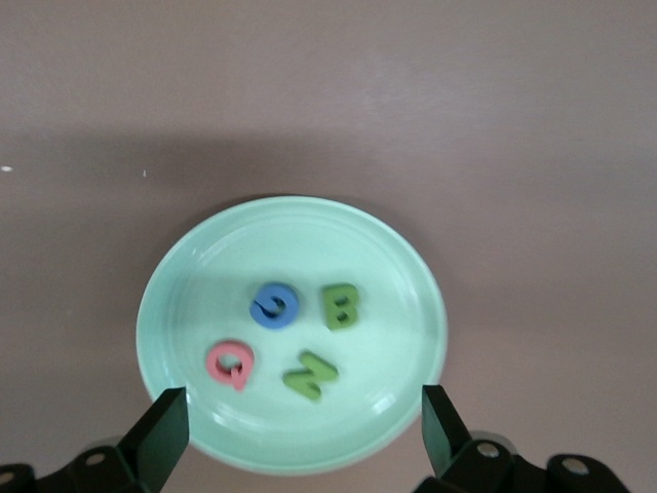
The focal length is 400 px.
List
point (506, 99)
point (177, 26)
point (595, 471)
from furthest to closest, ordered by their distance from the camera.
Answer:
1. point (506, 99)
2. point (177, 26)
3. point (595, 471)

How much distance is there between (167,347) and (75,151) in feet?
0.44

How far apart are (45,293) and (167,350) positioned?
0.09m

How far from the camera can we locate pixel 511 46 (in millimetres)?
234

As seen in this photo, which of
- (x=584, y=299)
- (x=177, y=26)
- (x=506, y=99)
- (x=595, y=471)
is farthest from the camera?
(x=584, y=299)

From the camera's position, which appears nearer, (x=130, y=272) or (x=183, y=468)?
(x=130, y=272)

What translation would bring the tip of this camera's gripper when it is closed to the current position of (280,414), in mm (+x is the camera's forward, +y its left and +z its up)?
(123, 25, -61)

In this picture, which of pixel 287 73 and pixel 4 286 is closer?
pixel 287 73

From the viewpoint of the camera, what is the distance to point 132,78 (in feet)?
0.74

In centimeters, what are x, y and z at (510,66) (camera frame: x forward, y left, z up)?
(23.7, -10.8, 11.0)

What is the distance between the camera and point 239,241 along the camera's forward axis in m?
0.25

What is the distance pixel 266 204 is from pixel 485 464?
16.8cm

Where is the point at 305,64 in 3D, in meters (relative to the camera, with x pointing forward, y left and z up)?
(0.230, 0.015, 0.107)

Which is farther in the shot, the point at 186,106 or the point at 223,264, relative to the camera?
the point at 223,264

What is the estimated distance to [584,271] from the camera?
0.908ft

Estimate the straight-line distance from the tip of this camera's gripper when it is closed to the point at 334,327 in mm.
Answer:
106

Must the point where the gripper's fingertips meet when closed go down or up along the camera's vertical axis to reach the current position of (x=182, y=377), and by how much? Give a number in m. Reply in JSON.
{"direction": "down", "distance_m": 0.028}

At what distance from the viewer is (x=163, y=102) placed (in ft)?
0.76

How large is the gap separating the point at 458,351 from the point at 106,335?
0.25 metres

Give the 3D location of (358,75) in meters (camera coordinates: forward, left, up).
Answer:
(0.234, -0.016, 0.102)

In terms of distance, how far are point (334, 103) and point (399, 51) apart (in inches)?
1.90

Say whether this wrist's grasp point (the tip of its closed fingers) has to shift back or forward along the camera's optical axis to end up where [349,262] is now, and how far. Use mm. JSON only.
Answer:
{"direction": "forward", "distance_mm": 95}

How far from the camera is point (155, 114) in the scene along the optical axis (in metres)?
0.23

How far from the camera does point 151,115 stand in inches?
9.15

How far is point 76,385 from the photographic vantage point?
0.28m

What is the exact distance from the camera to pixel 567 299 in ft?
0.93

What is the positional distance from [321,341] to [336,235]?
76 millimetres
